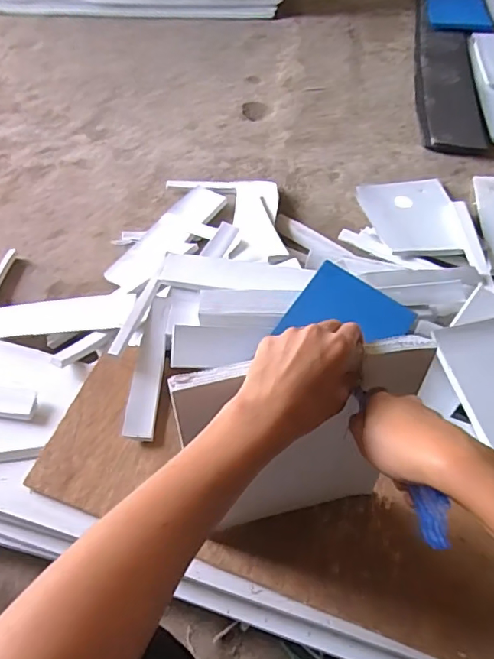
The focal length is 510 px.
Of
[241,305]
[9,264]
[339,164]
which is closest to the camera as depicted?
[241,305]

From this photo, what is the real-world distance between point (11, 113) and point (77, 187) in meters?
0.362

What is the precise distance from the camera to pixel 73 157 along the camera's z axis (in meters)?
1.150

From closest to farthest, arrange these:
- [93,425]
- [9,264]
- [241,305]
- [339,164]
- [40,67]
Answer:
[93,425], [241,305], [9,264], [339,164], [40,67]

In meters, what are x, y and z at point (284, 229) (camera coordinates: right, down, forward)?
(0.073, -0.192, 0.982)

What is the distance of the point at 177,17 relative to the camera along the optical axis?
1597 millimetres

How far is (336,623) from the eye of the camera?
1.802ft

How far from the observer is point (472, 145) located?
1.119 m

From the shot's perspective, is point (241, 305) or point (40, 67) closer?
point (241, 305)

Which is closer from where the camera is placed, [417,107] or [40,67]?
[417,107]

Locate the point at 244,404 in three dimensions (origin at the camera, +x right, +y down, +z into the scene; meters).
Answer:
(-0.002, 0.049, 0.331)

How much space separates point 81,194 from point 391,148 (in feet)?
2.271

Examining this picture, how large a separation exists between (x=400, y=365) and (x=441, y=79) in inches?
45.83

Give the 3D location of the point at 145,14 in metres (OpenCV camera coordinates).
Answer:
(-0.315, -0.981, 1.590)

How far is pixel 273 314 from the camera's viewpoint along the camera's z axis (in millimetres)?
744

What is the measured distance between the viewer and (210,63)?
4.612 ft

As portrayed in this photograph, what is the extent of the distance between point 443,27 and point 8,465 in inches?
61.11

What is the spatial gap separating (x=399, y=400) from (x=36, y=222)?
87.6 cm

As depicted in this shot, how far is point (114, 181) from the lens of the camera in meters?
1.091

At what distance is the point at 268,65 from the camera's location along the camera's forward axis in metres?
1.360

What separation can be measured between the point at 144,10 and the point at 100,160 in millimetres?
755

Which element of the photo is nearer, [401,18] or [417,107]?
[417,107]

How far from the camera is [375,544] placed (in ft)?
1.918
